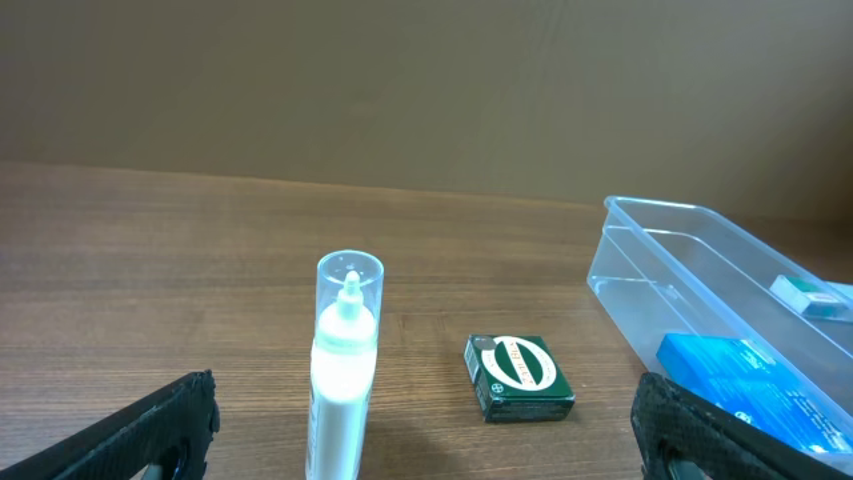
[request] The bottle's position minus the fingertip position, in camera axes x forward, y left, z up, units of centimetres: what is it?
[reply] (8.4, 3.1, -0.7)
